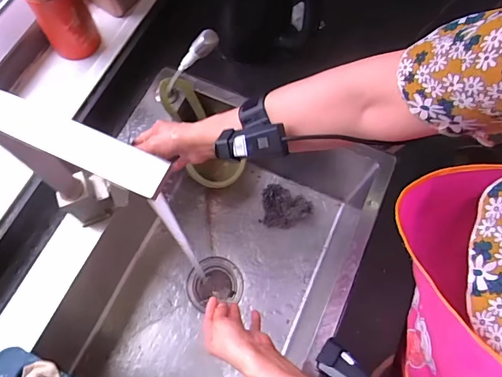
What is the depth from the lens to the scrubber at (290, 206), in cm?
82.2
